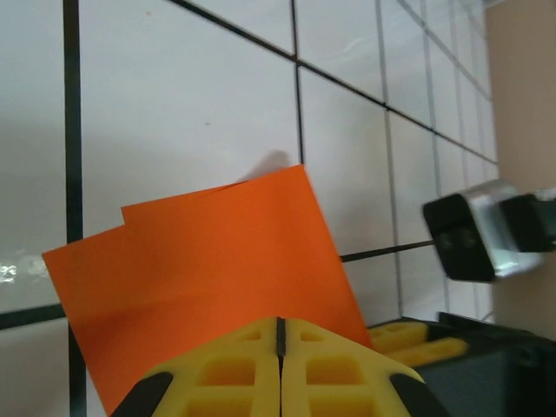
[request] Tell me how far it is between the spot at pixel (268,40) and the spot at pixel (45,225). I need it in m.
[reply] It's about 0.119 m.
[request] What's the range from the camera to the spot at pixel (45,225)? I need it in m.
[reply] Roughly 0.086 m.
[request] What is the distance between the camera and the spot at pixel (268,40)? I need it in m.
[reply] That's 0.154 m.
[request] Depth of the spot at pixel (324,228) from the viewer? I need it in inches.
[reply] Looks like 6.0 in.
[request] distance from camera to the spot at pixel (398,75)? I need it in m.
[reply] I'd say 0.264 m.
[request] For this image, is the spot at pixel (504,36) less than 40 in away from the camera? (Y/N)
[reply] Y
